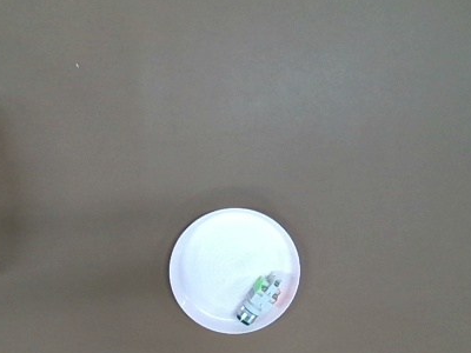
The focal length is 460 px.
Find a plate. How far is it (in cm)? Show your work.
Location: (233, 247)
Endpoints: (170, 271), (299, 271)
Apparent span = 299 - 170 = 129 px
Physical span ≈ 18.4 cm
Depth = focal length · physical span / apparent span = 460 · 18.4 / 129 = 65.6 cm
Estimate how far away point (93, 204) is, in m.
0.649
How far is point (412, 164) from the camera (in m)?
0.627
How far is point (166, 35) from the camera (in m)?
0.605
